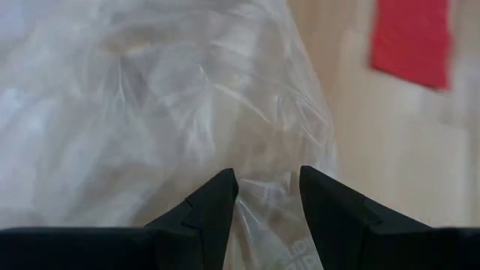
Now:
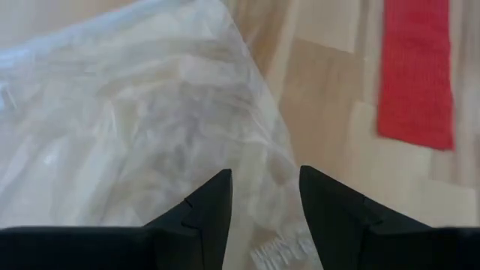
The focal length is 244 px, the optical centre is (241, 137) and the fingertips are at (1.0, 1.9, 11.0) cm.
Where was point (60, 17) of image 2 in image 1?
out of view
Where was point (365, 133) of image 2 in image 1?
[358, 66]
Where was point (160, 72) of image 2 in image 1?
out of view
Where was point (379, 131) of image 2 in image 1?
[373, 64]
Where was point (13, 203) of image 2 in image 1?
out of view
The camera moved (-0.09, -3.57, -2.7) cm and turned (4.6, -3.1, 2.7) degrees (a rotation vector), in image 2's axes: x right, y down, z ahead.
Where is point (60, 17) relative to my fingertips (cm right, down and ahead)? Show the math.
Match in image 1: out of view, so can't triangulate
Depth: about 15.5 cm
Right of the camera: about -11.7 cm
Down from the camera: about -7.7 cm
Offset = (right, down, depth) - fingertips = (-11.7, -7.7, 15.5) - (1.0, 1.9, 11.0) = (-12.7, -9.6, 4.5) cm
Between the fingers? no
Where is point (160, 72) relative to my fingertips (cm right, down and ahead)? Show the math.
Match in image 1: out of view, so can't triangulate
Depth: about 15.1 cm
Right of the camera = (x - centre x) * depth / focal length = (160 - 241) * 15.1 / 244 = -5.0 cm
Down from the camera = (y - centre y) * depth / focal length = (72 - 137) * 15.1 / 244 = -4.0 cm
Offset = (right, down, depth) - fingertips = (-5.0, -4.0, 15.1) - (1.0, 1.9, 11.0) = (-6.0, -5.9, 4.1) cm
Between the fingers? no
